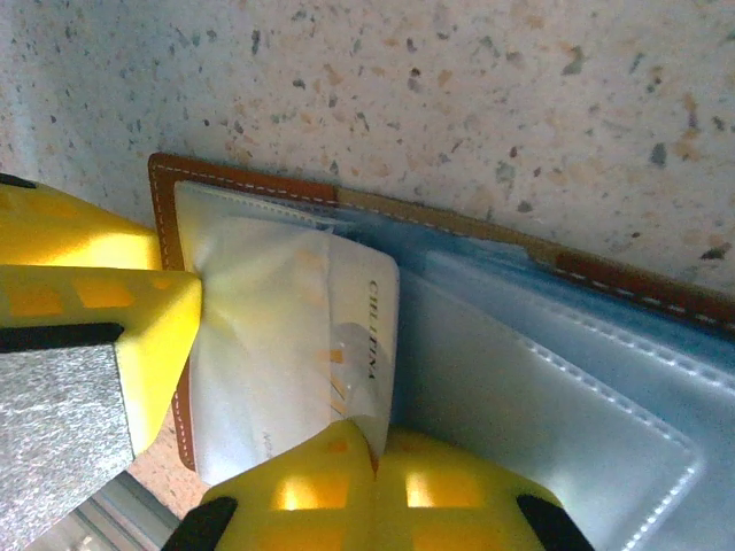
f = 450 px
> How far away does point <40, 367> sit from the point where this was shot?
Roughly 2.8 in
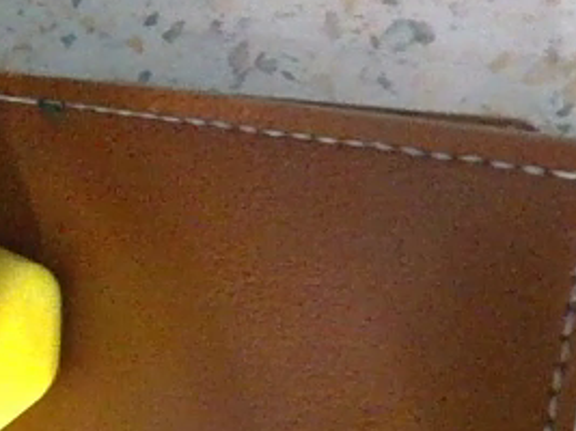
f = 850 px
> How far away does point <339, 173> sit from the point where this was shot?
Roughly 3.5 in
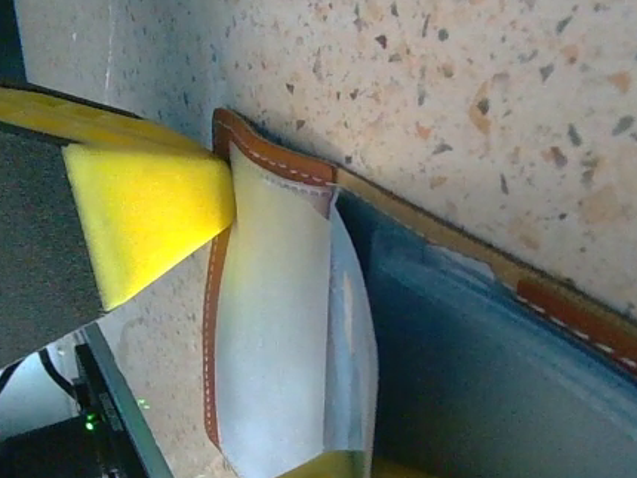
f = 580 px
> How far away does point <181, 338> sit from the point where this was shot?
Roughly 8.8 in
